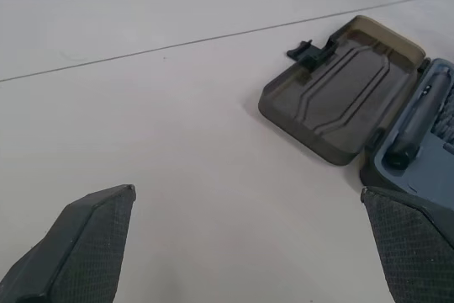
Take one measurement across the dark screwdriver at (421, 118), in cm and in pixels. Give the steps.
True size ≈ 1.7 cm
Endpoints: (410, 111), (430, 123)
Apparent size = sqrt((430 - 410)^2 + (123 - 111)^2) = 23 px
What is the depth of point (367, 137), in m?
0.24
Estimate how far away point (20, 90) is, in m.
0.20
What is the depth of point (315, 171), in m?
0.22
